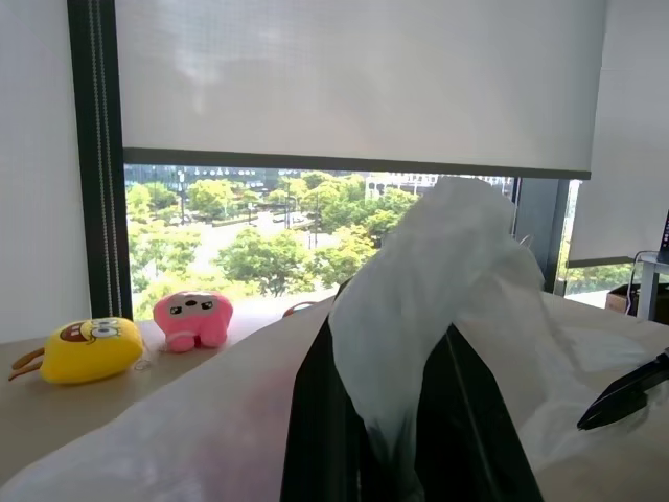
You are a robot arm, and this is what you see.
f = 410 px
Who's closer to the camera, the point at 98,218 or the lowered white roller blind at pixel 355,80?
the point at 98,218
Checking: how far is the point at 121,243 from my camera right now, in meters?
approximately 0.650 meters
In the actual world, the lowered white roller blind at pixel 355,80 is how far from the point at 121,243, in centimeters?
approximately 55.3 centimeters
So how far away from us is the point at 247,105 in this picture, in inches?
approximately 30.2 inches
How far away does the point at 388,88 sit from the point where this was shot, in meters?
approximately 0.889 meters
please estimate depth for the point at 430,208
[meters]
approximately 0.081 meters
